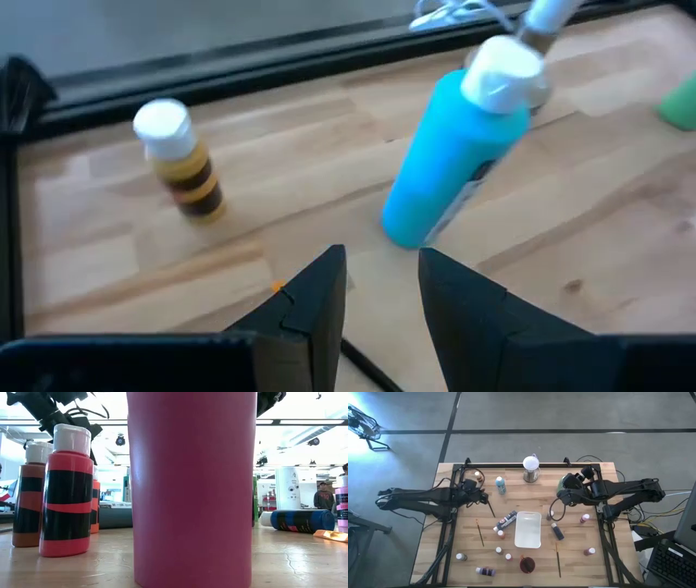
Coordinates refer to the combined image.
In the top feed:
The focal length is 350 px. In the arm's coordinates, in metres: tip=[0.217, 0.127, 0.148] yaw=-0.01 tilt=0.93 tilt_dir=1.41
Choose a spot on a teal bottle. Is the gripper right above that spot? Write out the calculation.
Teal bottle: at (457, 153)
Where the gripper would land: (323, 347)
Offset right in the picture ≈ 0.046 m
Offset up in the picture ≈ 0.068 m
Picture right, in the arm's axes = (cos(yaw), sin(yaw)) = (cos(-0.01), sin(-0.01)) = (1.000, -0.010)
Picture up, in the arm's axes = (-sin(yaw), cos(yaw)) = (0.010, 1.000)
Move = offset right × picture right + offset up × picture up = 0.046 × (1.000, -0.010) + 0.068 × (0.010, 1.000) = (0.047, 0.068) m
New position = tip + move = (0.217, 0.127) + (0.047, 0.068) = (0.264, 0.195) m
Distance to move = √(0.047² + 0.068²) = 0.083 m
Lined up (within 0.02 m)? 0.083 ≥ 0.02, so no
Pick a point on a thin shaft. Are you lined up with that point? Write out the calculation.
Thin shaft: at (364, 365)
Where the gripper would land: (323, 347)
Offset right in the picture ≈ 0.027 m
Offset up in the picture ≈ -0.011 m
Picture right, in the arm's axes = (cos(yaw), sin(yaw)) = (cos(-0.01), sin(-0.01)) = (1.000, -0.010)
Picture up, in the arm's axes = (-sin(yaw), cos(yaw)) = (0.010, 1.000)
Move = offset right × picture right + offset up × picture up = 0.027 × (1.000, -0.010) + (-0.011) × (0.010, 1.000) = (0.027, -0.011) m
New position = tip + move = (0.217, 0.127) + (0.027, -0.011) = (0.244, 0.116) m
Distance to move = √(0.027² + (-0.011)²) = 0.029 m
Lined up (within 0.02 m)? 0.029 ≥ 0.02, so no
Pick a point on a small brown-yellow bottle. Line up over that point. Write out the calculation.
Small brown-yellow bottle: at (179, 163)
Where the gripper would land: (323, 347)
Offset right in the picture ≈ -0.096 m
Offset up in the picture ≈ 0.083 m
Picture right, in the arm's axes = (cos(yaw), sin(yaw)) = (cos(-0.01), sin(-0.01)) = (1.000, -0.010)
Picture up, in the arm's axes = (-sin(yaw), cos(yaw)) = (0.010, 1.000)
Move = offset right × picture right + offset up × picture up = -0.096 × (1.000, -0.010) + 0.083 × (0.010, 1.000) = (-0.095, 0.084) m
New position = tip + move = (0.217, 0.127) + (-0.095, 0.084) = (0.122, 0.211) m
Distance to move = √((-0.095)² + 0.084²) = 0.127 m
Lined up before the move (within 0.02 m)? 0.127 ≥ 0.02, so no
